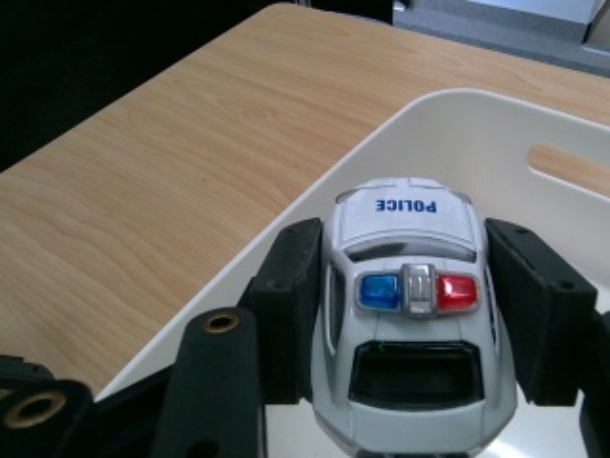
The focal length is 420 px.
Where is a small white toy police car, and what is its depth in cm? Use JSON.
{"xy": [414, 380], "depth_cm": 7.5}
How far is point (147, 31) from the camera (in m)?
1.11
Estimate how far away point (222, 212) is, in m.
0.32
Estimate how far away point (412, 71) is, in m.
0.42
